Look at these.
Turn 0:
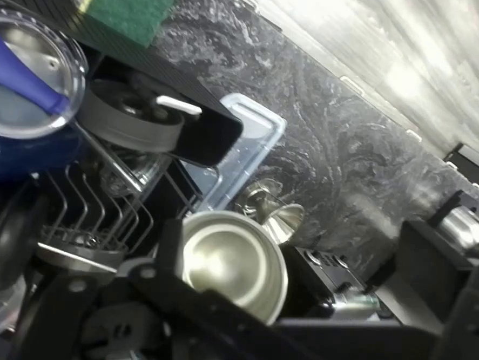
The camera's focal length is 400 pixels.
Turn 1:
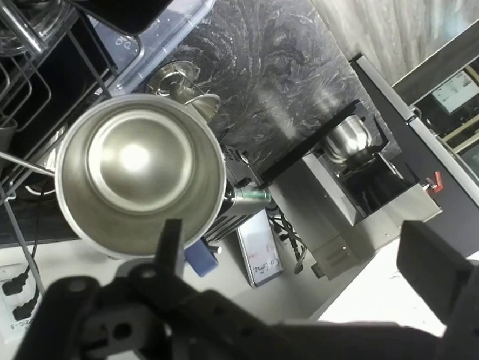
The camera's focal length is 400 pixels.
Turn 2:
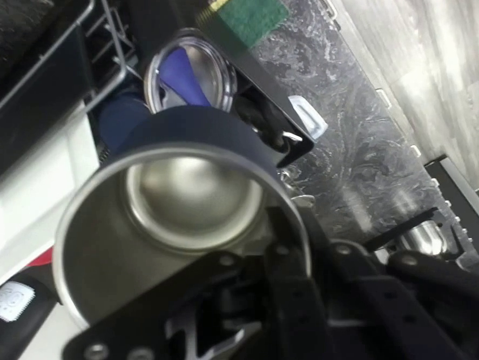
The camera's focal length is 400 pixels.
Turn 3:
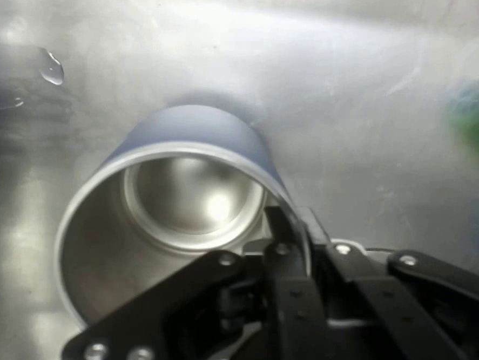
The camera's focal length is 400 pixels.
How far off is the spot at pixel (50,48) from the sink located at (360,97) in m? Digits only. 0.184
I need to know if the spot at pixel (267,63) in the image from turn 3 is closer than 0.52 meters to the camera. yes
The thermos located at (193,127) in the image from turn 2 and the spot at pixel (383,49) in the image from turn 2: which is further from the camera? spot at pixel (383,49) in the image from turn 2
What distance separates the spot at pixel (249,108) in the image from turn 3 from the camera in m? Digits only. 0.240
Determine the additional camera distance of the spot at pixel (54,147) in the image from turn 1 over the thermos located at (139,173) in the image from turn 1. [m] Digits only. 0.113
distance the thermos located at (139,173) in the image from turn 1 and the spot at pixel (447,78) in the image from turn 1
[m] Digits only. 5.242
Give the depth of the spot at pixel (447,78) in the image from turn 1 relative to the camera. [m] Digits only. 4.744
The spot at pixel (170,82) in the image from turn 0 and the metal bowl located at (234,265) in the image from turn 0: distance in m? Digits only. 0.165
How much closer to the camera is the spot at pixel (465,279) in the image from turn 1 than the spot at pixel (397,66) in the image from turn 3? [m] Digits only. 0.103
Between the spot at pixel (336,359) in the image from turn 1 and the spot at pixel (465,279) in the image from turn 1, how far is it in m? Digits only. 0.064
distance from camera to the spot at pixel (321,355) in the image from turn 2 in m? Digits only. 0.075
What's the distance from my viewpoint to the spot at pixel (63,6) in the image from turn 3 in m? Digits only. 0.224
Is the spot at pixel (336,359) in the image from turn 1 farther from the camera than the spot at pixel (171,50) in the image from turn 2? no
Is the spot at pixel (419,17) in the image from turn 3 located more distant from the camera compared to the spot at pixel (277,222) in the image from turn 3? yes
